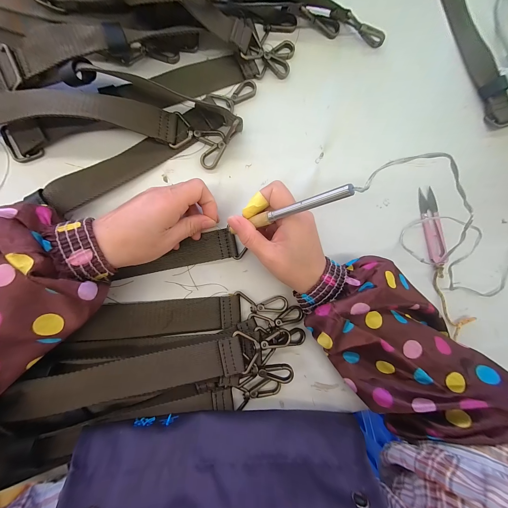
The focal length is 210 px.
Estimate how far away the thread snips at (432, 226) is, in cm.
28.4
